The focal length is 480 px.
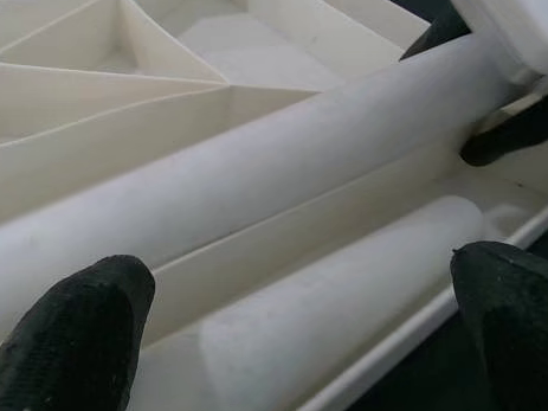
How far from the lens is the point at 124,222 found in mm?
110

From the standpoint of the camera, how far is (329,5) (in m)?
0.275

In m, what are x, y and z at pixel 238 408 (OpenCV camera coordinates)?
(-0.008, 0.047, 0.111)

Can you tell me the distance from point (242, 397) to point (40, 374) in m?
0.061

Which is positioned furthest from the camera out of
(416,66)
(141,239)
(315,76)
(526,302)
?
(315,76)

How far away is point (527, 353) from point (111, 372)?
0.063 meters

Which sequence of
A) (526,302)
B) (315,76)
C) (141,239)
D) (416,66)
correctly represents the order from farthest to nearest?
(315,76)
(416,66)
(141,239)
(526,302)

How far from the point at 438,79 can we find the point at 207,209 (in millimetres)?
90

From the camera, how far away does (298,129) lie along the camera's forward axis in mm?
139

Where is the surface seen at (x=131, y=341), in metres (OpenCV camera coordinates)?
(-0.025, 0.024, 0.084)

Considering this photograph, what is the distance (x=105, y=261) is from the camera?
0.298ft

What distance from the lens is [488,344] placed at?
0.268 feet

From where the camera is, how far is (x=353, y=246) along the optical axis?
165 millimetres

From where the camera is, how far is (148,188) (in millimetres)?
114

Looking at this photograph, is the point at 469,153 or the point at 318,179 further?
the point at 469,153

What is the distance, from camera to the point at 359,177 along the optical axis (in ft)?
0.514

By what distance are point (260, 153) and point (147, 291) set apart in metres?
0.053

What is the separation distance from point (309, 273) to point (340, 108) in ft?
0.167

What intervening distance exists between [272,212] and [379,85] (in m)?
0.054

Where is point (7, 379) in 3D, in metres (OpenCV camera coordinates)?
(-0.034, 0.022, 0.060)

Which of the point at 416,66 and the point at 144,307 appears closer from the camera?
the point at 144,307

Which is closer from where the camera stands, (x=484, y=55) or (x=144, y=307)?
(x=144, y=307)

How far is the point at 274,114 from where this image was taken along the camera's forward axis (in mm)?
142
